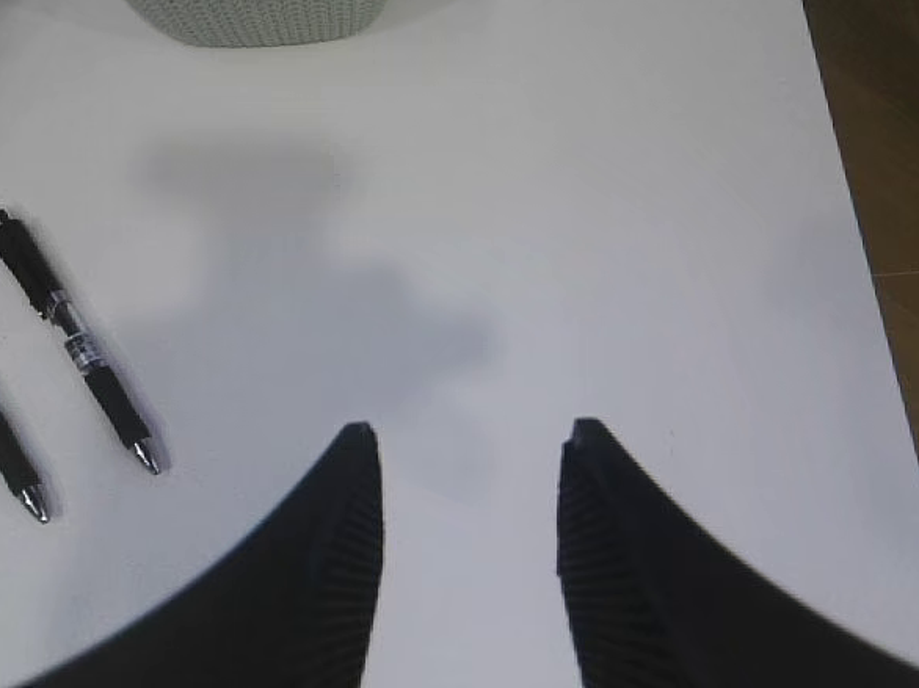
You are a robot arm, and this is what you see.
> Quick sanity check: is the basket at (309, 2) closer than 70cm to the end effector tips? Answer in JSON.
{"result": true}
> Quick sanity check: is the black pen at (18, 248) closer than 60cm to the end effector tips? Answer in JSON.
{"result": true}
